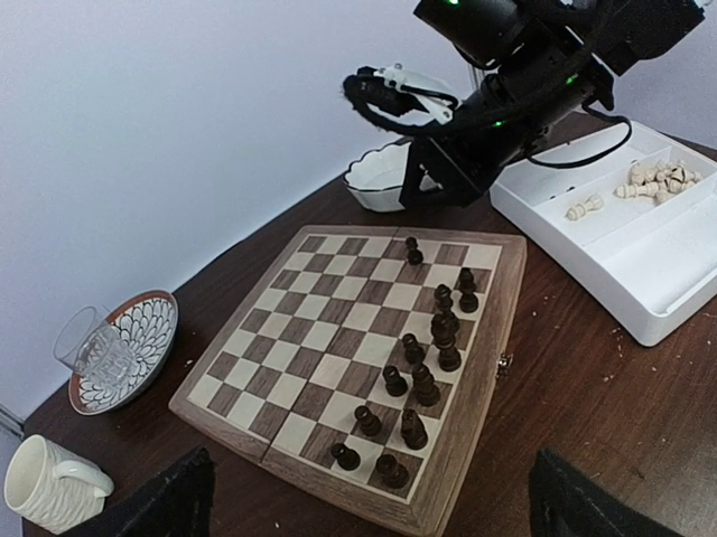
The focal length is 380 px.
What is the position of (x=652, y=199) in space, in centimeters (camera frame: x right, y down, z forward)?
(33.9, -9.6, 35.7)

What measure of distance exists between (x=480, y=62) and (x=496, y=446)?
0.264 m

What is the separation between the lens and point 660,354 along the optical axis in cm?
24.3

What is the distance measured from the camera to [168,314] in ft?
1.505

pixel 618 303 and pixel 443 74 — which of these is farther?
pixel 443 74

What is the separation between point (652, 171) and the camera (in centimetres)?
35.9

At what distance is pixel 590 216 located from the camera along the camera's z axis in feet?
1.219

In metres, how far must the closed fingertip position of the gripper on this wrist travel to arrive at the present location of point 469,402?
0.179

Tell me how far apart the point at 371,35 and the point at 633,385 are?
0.664 meters

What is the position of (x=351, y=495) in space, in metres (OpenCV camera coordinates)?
(-0.012, 0.146, 0.228)

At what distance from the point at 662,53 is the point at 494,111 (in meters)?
0.118

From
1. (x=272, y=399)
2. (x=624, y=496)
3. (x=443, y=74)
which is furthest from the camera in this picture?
(x=443, y=74)

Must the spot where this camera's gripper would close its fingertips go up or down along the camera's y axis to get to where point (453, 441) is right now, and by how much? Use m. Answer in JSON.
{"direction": "down", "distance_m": 0.057}

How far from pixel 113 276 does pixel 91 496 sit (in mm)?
339

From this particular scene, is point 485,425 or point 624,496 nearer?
point 624,496

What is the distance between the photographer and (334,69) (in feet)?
1.906

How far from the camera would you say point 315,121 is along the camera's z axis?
1.977ft

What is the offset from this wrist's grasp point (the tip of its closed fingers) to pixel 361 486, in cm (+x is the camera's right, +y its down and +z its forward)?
(-0.6, 8.7, 13.8)

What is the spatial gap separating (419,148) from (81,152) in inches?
18.40

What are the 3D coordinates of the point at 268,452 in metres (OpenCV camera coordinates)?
(-0.079, 0.135, 0.269)

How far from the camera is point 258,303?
407 mm

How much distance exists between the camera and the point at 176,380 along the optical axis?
15.54 inches

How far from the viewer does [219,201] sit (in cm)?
56.2

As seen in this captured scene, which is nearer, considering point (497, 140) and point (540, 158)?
point (497, 140)

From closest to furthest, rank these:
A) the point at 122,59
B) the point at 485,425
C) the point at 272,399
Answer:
the point at 485,425 < the point at 272,399 < the point at 122,59

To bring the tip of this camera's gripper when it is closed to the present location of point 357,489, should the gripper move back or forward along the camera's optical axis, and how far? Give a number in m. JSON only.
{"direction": "forward", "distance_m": 0.137}

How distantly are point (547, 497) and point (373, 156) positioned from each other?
53.9 cm
